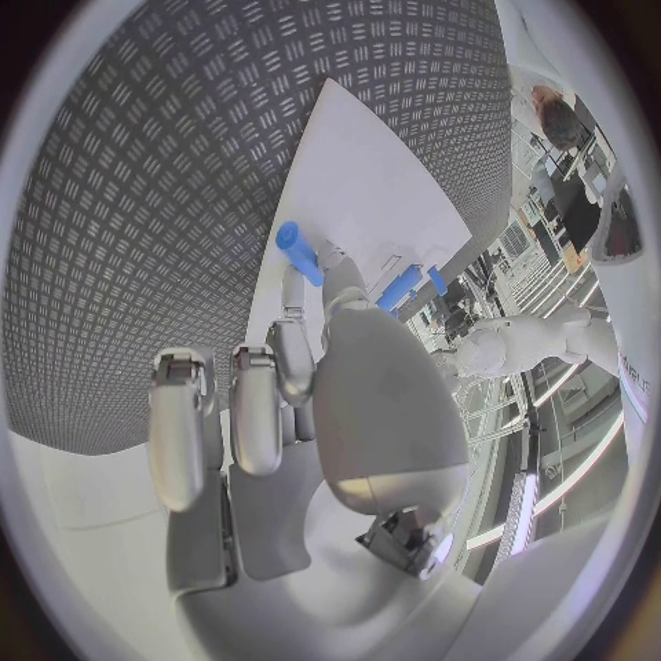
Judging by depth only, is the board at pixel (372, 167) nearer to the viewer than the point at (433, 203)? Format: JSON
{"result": true}
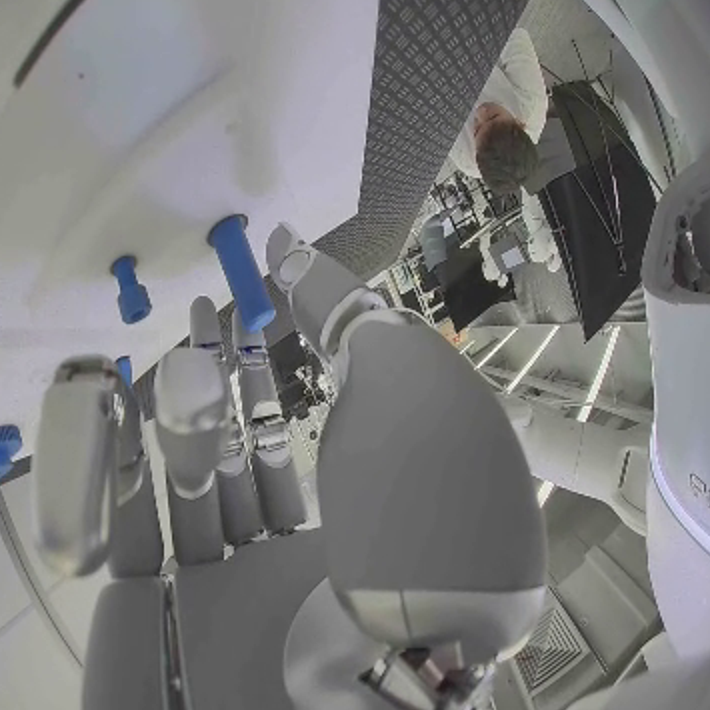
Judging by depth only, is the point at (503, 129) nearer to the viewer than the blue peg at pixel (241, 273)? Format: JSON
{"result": false}
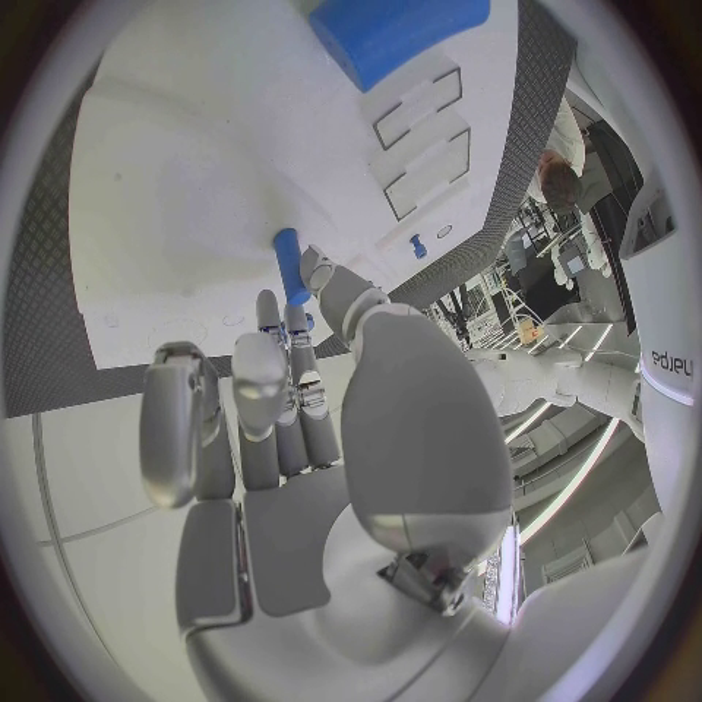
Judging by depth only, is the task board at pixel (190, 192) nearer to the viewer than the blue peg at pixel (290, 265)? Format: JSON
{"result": true}
